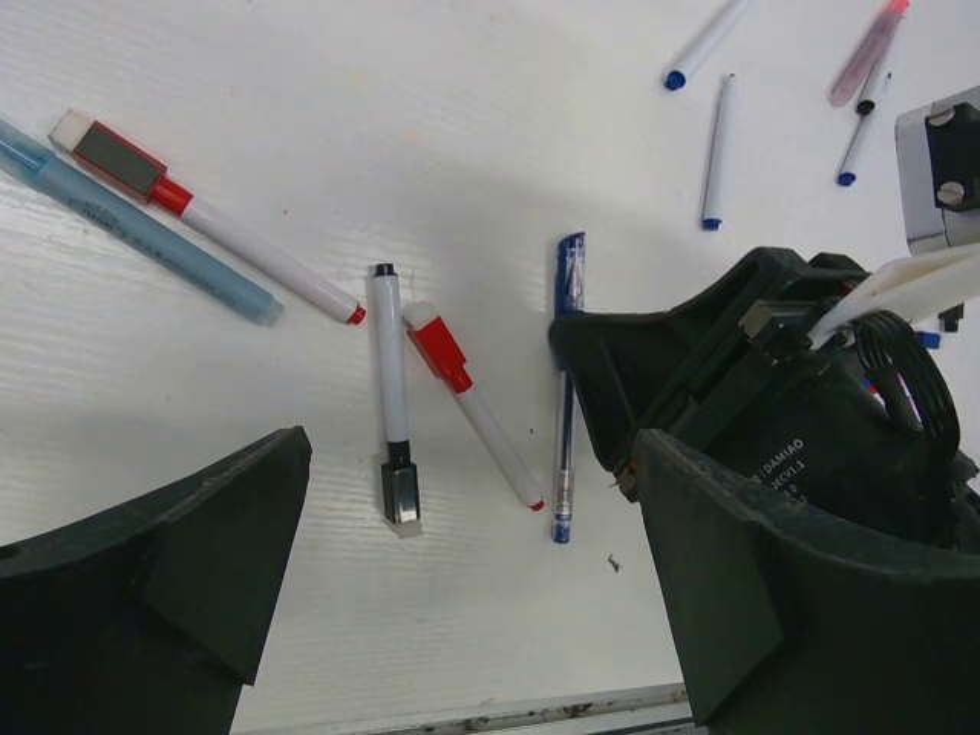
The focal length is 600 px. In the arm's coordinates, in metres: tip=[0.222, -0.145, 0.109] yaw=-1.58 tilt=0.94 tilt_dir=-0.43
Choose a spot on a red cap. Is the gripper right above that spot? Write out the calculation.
Red cap: pixel (434, 340)
Spot straight below the gripper: (353, 403)
Gap right in the image ~ 0.031 m
Gap up in the image ~ 0.024 m
Image right, in the arm's axes = (cos(yaw), sin(yaw)) = (cos(-1.58), sin(-1.58)) = (-0.009, -1.000)
Image up, in the arm's axes = (-sin(yaw), cos(yaw)) = (1.000, -0.009)
Move = gap right * image right + gap up * image up = 0.031 * (-0.009, -1.000) + 0.024 * (1.000, -0.009) = (0.024, -0.031) m
New position = tip + move = (0.222, -0.145) + (0.024, -0.031) = (0.246, -0.176) m
Length of the move = sqrt(0.024**2 + (-0.031)**2) = 0.039 m
Lined up (within 0.02 m)? 0.039 >= 0.02, so no
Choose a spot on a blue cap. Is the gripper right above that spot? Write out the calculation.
Blue cap: pixel (676, 80)
Spot straight below the gripper: (353, 403)
Gap right in the image ~ 0.164 m
Gap up in the image ~ 0.155 m
Image right, in the arm's axes = (cos(yaw), sin(yaw)) = (cos(-1.58), sin(-1.58)) = (-0.009, -1.000)
Image up, in the arm's axes = (-sin(yaw), cos(yaw)) = (1.000, -0.009)
Move = gap right * image right + gap up * image up = 0.164 * (-0.009, -1.000) + 0.155 * (1.000, -0.009) = (0.154, -0.165) m
New position = tip + move = (0.222, -0.145) + (0.154, -0.165) = (0.376, -0.310) m
Length of the move = sqrt(0.154**2 + (-0.165)**2) = 0.226 m
Lined up (within 0.02 m)? 0.226 >= 0.02, so no
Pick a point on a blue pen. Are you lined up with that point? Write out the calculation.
Blue pen: pixel (28, 161)
Spot straight below the gripper: (353, 403)
Gap right in the image ~ -0.099 m
Gap up in the image ~ 0.078 m
Image right, in the arm's axes = (cos(yaw), sin(yaw)) = (cos(-1.58), sin(-1.58)) = (-0.009, -1.000)
Image up, in the arm's axes = (-sin(yaw), cos(yaw)) = (1.000, -0.009)
Move = gap right * image right + gap up * image up = -0.099 * (-0.009, -1.000) + 0.078 * (1.000, -0.009) = (0.079, 0.098) m
New position = tip + move = (0.222, -0.145) + (0.079, 0.098) = (0.301, -0.047) m
Length of the move = sqrt(0.079**2 + 0.098**2) = 0.126 m
Lined up (within 0.02 m)? 0.126 >= 0.02, so no
